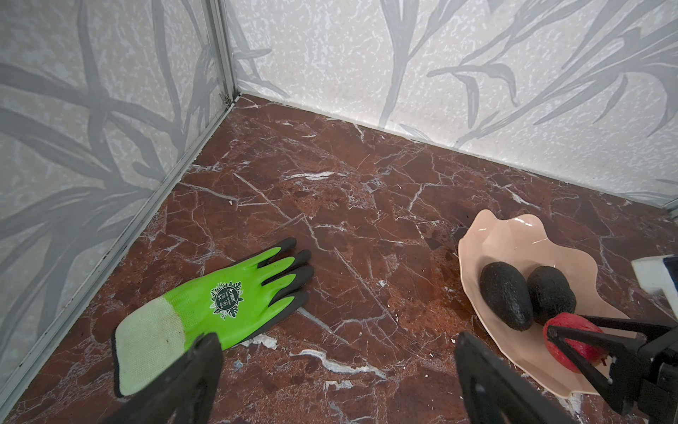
Operator: Which vertical edge of the frame is not the closest one to the green glove, left or right?
A. right B. left
Robot: A. right
Operator: With sorted(objs, key=lambda o: -o.x), would the red apple appear after or before a detection at the image's centre column?
A. before B. after
Robot: A. before
Operator: Knock the red apple into the green glove: which way does the green glove go on camera, right or left?
A. left B. right
Robot: A. left
